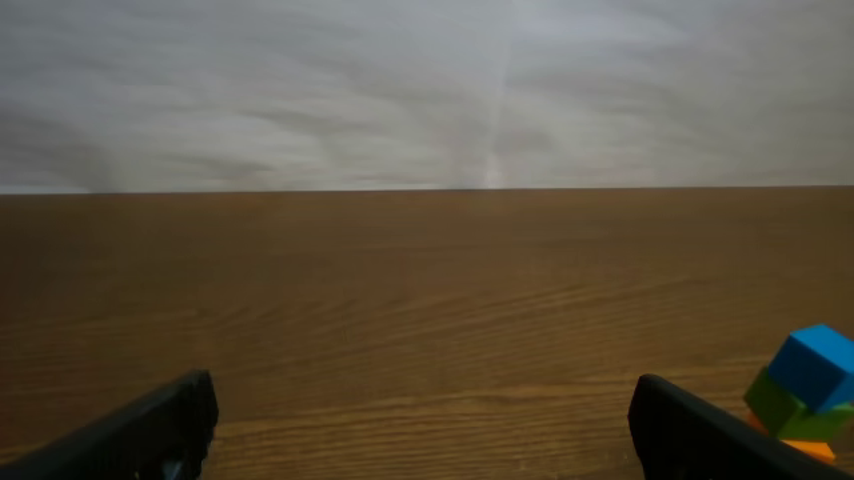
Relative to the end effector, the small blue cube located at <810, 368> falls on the right.
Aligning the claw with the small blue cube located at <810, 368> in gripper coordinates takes 20.5 centimeters to the right and 8.7 centimeters down.
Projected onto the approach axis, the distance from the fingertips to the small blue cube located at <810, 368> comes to 10.9 centimeters.
